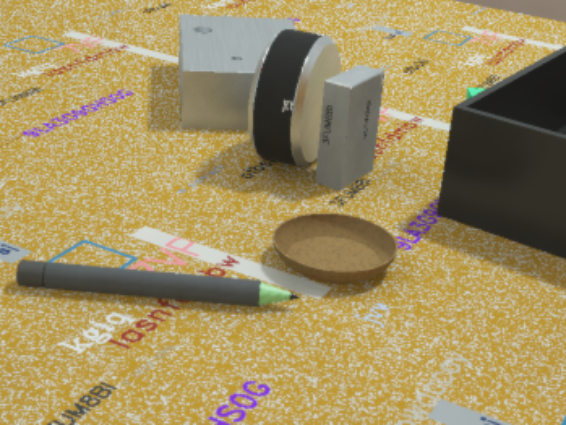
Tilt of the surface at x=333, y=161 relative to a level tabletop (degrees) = 90
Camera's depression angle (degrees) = 26
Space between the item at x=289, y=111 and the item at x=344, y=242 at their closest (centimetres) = 6.8
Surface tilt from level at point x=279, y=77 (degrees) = 55
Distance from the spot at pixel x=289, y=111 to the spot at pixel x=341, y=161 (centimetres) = 4.5
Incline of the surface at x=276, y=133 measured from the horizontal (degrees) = 76
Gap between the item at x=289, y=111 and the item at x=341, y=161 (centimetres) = 1.0
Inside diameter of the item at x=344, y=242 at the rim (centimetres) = 6.6
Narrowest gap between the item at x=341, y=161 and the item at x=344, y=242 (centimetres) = 5.8
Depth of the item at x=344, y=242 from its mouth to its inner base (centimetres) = 1.1
